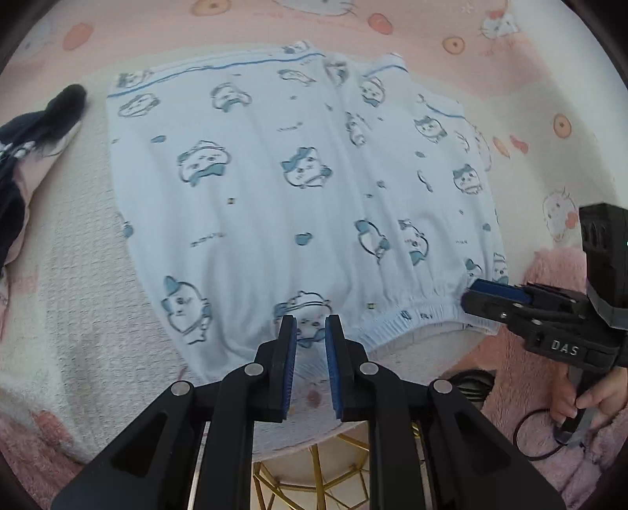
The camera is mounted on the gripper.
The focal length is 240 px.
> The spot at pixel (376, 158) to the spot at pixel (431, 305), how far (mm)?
107 mm.
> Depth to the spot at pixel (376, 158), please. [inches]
6.1 in.
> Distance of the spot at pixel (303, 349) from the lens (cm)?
12.9 cm.
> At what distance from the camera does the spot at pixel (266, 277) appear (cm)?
13.0 cm.
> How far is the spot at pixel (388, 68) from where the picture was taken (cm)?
17.1 cm.
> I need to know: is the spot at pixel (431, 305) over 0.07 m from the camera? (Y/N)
Y.
